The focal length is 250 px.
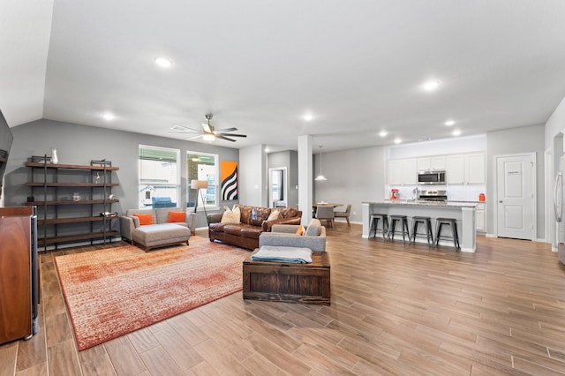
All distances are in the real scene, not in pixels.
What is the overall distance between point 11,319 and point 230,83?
130 inches

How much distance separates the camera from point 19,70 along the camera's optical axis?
9.14 feet

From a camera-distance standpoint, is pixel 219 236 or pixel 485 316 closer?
pixel 485 316

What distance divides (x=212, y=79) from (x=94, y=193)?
4432 mm

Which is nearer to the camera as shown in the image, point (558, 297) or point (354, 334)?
point (354, 334)

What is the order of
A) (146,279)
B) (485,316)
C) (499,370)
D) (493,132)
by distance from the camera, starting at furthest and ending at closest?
(493,132) > (146,279) > (485,316) > (499,370)

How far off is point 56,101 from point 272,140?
16.0ft

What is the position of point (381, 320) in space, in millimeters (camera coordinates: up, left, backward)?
(-1268, -948, -2365)

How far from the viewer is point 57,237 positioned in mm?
5086

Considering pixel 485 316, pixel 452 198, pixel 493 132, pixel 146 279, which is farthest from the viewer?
pixel 452 198

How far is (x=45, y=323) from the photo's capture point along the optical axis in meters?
2.33

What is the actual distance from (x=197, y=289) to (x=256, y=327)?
1161mm

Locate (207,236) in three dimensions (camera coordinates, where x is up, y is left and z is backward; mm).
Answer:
(-1293, 2029, -6660)

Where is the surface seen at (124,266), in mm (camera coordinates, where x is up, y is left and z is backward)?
(-1276, 2588, -4047)

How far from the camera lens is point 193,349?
6.43 ft

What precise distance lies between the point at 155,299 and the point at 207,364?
1380 millimetres

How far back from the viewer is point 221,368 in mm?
1743

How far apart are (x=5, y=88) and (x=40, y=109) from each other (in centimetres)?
176

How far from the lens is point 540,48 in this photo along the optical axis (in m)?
2.62

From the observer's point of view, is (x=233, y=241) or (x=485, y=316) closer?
(x=485, y=316)

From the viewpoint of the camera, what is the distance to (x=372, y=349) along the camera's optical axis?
6.41ft

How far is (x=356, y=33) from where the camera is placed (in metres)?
2.38

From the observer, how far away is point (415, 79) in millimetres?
3385
